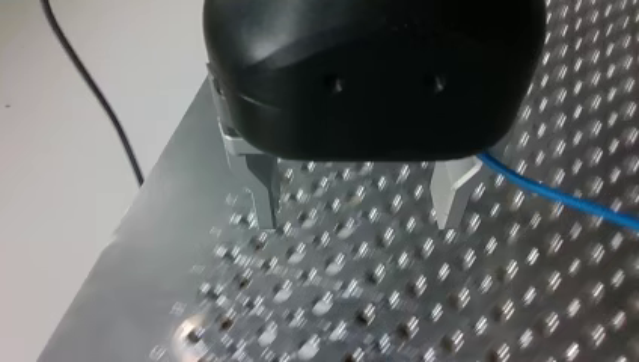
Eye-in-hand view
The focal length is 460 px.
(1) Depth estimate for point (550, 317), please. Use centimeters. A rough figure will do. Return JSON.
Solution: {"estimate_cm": 21}
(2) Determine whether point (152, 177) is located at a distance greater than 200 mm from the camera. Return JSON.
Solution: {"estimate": true}
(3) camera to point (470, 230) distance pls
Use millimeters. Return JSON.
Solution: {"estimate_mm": 236}
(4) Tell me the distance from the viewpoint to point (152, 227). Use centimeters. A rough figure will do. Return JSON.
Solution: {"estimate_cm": 24}
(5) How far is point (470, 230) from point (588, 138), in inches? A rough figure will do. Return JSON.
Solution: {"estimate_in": 4}
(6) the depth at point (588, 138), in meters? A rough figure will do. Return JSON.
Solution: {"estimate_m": 0.26}
